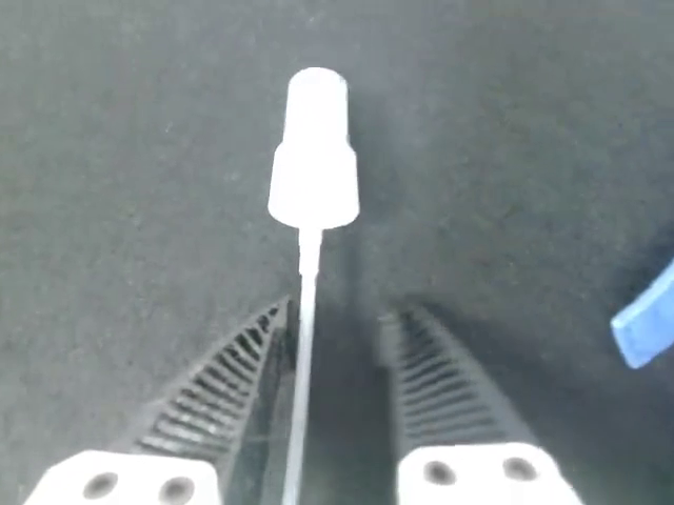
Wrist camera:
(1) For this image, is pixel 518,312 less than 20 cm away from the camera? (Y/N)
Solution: Y
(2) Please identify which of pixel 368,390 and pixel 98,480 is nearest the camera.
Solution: pixel 98,480
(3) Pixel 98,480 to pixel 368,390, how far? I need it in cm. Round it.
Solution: 7 cm
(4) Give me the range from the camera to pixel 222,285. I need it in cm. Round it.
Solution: 14 cm
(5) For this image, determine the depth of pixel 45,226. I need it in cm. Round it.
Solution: 15 cm
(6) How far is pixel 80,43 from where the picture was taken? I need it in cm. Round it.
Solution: 17 cm
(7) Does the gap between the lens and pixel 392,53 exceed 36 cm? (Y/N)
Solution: N
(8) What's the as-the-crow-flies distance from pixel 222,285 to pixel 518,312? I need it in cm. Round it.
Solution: 8 cm
